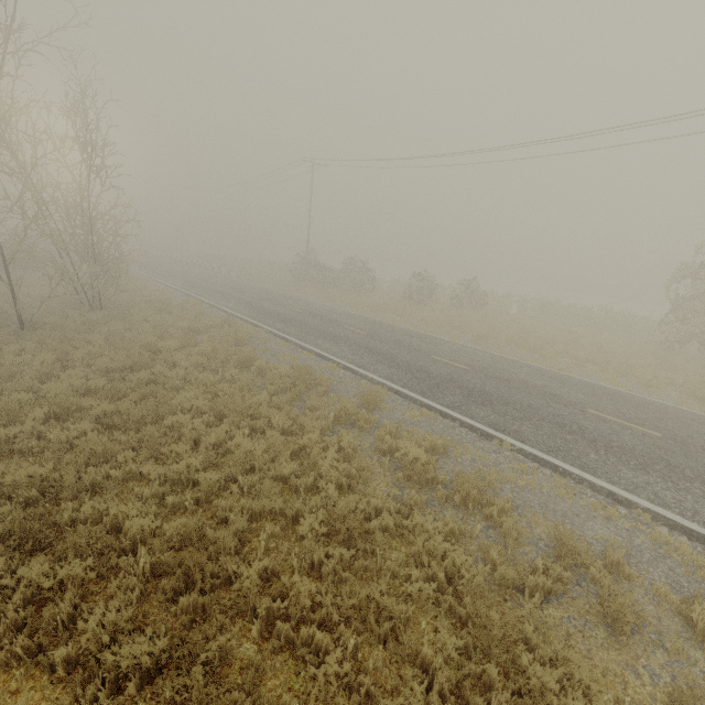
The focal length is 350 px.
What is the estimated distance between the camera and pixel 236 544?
5203 millimetres

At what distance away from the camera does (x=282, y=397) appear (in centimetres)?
1048

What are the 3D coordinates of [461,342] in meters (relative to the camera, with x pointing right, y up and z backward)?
(5.74, 0.55, -18.66)

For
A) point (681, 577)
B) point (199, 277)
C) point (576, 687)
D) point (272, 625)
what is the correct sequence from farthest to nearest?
point (199, 277)
point (681, 577)
point (272, 625)
point (576, 687)

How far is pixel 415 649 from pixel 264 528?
2773 mm

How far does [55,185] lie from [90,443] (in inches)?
670

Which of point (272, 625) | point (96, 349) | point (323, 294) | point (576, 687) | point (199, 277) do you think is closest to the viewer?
point (576, 687)

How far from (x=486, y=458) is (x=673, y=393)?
10688mm

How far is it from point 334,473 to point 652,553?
5.62 metres

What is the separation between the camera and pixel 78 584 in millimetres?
4590

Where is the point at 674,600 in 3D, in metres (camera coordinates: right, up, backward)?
(4.59, -3.54, -5.02)

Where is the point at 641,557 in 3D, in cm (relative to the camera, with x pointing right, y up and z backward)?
(476, -338, -580)

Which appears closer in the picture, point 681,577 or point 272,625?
point 272,625

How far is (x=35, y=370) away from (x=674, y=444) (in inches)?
718

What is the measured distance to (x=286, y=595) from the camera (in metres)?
4.95

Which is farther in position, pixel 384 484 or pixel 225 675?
pixel 384 484

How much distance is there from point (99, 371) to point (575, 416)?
14.3m

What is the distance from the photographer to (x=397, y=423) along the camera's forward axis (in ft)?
31.4

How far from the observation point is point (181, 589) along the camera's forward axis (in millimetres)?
4730

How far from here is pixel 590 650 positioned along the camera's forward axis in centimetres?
444

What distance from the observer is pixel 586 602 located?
4.98 meters

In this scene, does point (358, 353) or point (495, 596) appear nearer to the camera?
point (495, 596)

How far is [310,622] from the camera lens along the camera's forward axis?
4598 millimetres
